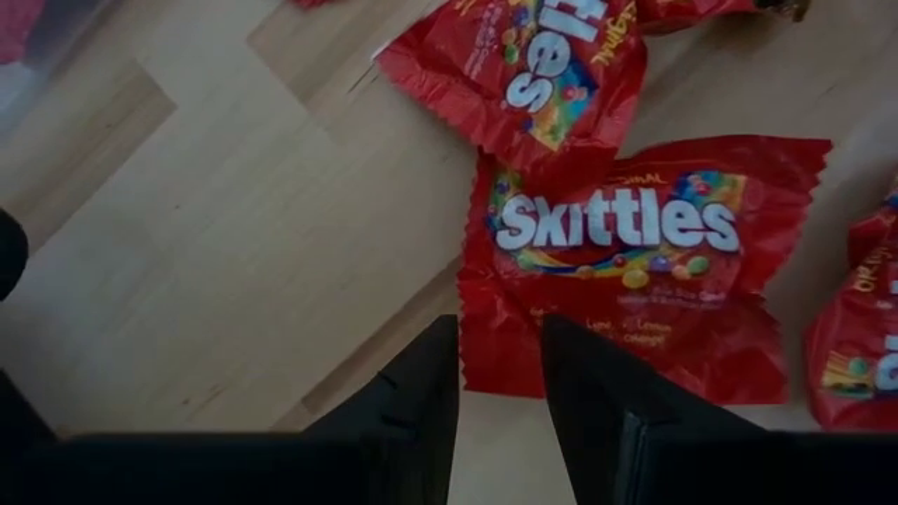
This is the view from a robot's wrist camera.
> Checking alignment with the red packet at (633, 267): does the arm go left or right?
right
